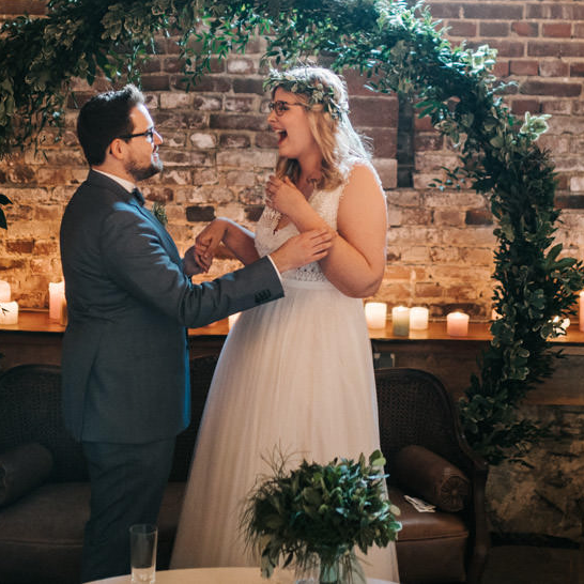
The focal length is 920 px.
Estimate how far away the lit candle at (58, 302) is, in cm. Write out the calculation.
Endpoints: (57, 281), (57, 323)
Physical size ≈ 18.1 cm
Size in pixels = 323 - 281 = 42 px
Depth = focal length * physical size / size in pixels = 920 * 18.1 / 42 = 396.5 cm
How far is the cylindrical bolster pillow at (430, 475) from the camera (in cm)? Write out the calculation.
Endpoints: (390, 462), (468, 501)
Physical size ≈ 31.2 cm
Size in pixels = sqrt((468 - 390)^2 + (501 - 462)^2) = 87 px
Depth = focal length * physical size / size in pixels = 920 * 31.2 / 87 = 329.9 cm
